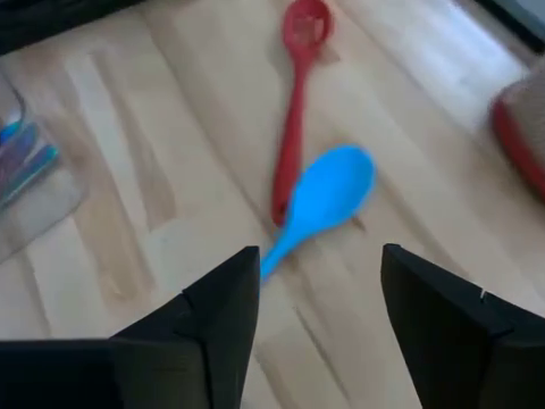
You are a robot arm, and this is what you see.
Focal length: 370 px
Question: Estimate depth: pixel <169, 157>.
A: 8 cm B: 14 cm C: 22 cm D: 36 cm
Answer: D

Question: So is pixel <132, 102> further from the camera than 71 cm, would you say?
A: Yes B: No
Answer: B

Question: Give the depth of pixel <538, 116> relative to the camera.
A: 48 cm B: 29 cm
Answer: B

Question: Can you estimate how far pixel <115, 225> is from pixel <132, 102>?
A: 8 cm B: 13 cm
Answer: B

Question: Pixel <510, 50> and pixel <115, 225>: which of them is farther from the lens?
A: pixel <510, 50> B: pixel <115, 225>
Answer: A

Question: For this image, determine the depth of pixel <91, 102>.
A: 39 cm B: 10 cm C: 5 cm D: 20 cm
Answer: A

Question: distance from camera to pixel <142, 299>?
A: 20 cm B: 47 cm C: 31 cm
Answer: C

